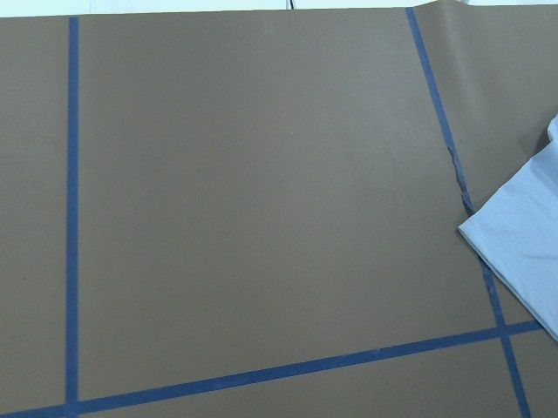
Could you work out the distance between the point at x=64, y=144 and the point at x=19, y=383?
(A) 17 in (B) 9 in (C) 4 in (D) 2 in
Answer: B
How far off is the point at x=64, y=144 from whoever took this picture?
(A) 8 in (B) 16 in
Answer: B
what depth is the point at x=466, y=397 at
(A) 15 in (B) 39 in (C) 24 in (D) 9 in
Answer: A
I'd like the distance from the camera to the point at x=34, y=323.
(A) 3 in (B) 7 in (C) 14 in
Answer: C
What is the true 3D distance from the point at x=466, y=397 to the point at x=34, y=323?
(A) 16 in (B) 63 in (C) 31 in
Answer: A
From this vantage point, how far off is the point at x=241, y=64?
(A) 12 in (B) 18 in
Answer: B
